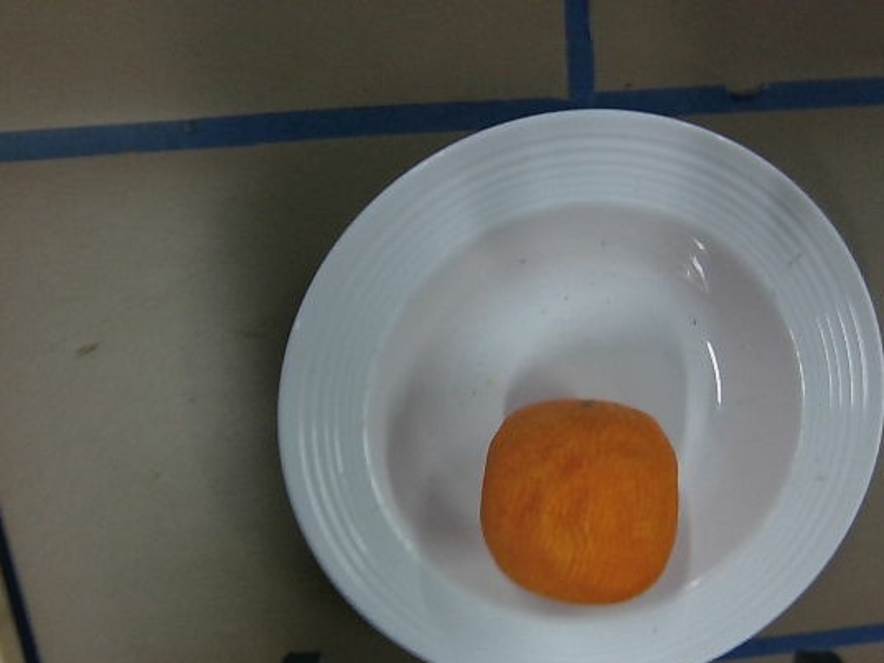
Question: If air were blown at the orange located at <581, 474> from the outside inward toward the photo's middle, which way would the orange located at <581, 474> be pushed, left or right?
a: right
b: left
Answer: b

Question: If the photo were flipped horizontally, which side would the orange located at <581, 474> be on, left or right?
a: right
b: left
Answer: b

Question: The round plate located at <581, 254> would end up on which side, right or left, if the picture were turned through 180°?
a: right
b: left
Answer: b

